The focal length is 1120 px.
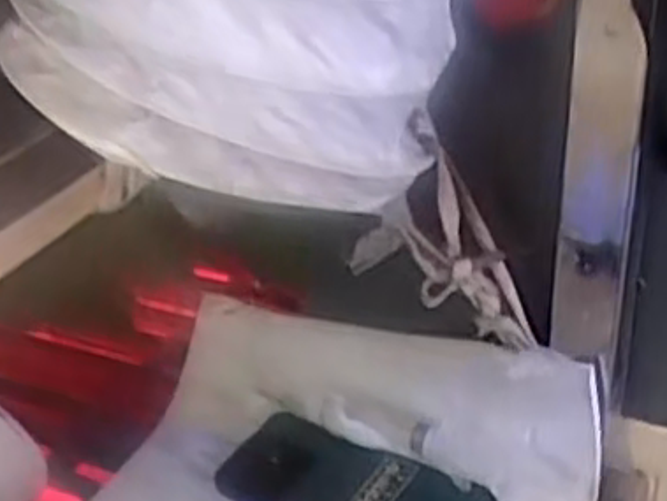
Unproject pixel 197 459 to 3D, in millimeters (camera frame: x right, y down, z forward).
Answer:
(-89, 138, 722)

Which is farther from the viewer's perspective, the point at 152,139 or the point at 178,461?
the point at 178,461

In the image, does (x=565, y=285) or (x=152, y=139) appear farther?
(x=565, y=285)

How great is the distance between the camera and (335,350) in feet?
2.52

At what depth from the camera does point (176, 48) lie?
466mm

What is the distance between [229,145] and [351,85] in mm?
58

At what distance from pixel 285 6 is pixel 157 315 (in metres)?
0.56

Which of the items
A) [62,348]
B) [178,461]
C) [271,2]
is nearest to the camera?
[271,2]

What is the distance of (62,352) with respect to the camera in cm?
88.4

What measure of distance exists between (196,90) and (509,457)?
0.32 metres

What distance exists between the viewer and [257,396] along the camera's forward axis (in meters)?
0.77

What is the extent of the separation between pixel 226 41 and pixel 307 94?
0.04 meters

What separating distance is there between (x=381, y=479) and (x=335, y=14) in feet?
1.08

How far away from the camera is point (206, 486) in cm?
70.0

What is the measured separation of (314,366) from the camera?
2.512 feet

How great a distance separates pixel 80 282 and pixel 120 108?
0.40 meters

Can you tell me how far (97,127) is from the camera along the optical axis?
1.603 feet

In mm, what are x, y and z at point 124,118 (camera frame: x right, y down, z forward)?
(-90, -56, 486)

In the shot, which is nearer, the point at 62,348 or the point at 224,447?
the point at 224,447

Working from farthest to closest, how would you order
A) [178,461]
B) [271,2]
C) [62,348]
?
[62,348]
[178,461]
[271,2]

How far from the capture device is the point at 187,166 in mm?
496

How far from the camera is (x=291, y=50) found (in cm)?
46.7

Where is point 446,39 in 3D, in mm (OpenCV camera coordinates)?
(52, -98, 538)
